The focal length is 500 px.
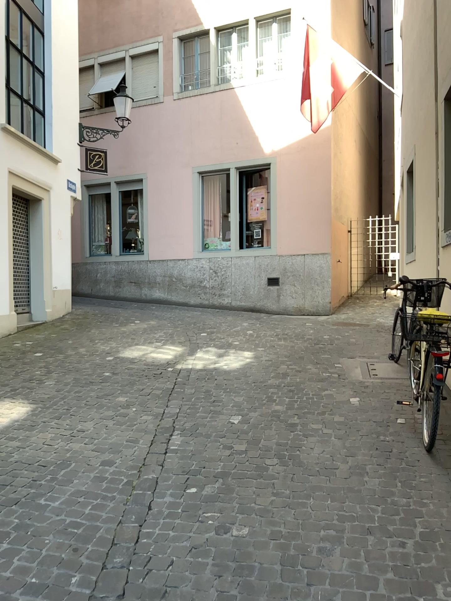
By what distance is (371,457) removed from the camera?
328 cm

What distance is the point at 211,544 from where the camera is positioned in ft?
7.85

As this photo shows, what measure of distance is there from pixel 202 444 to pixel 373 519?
56.3 inches

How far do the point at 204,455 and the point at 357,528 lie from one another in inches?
49.2

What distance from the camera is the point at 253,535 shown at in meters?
2.45

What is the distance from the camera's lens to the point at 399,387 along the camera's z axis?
15.6 feet

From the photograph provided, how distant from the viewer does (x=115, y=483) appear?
3039mm

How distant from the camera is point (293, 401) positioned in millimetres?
4488

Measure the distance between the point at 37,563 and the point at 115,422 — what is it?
5.86ft

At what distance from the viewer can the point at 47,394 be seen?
186 inches

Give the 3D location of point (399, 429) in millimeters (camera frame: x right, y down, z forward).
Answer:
(1288, 976, 3750)

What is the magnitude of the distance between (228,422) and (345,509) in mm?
1532

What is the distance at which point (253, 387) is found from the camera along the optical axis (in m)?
4.96

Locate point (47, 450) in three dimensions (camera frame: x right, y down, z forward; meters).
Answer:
(-1.24, 1.05, 3.48)

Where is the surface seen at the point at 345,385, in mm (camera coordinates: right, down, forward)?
(1155, 839, 4891)

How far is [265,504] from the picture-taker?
2.73 metres
